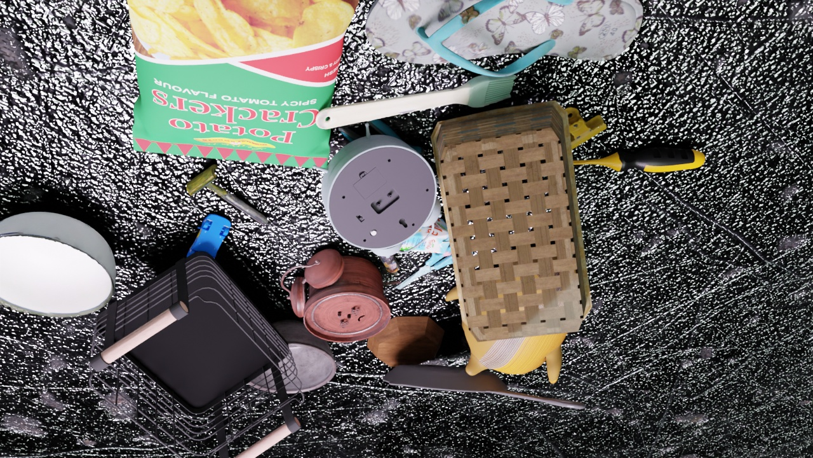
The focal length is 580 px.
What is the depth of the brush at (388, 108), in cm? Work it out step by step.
Opposite edges: (317, 115), (512, 86)
Real size across the line of sight ≈ 19.7 cm
Apparent size = √((512 − 317)² + (115 − 86)²) = 197 px
Distance from the camera = focal length × real size ÷ apparent size = 580 × 19.7 ÷ 197 = 58.0 cm
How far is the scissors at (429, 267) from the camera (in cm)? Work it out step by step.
Opposite edges: (395, 287), (452, 258)
Real size across the line of sight ≈ 9.0 cm
Apparent size = √((452 − 395)² + (287 − 258)²) = 64 px
Distance from the camera = focal length × real size ÷ apparent size = 580 × 9.0 ÷ 64 = 81.6 cm
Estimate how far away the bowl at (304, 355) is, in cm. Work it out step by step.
Opposite edges: (253, 379), (330, 379)
Real size across the line of sight ≈ 12.0 cm
Apparent size = 330 − 253 = 77 px
Distance from the camera = focal length × real size ÷ apparent size = 580 × 12.0 ÷ 77 = 90.4 cm
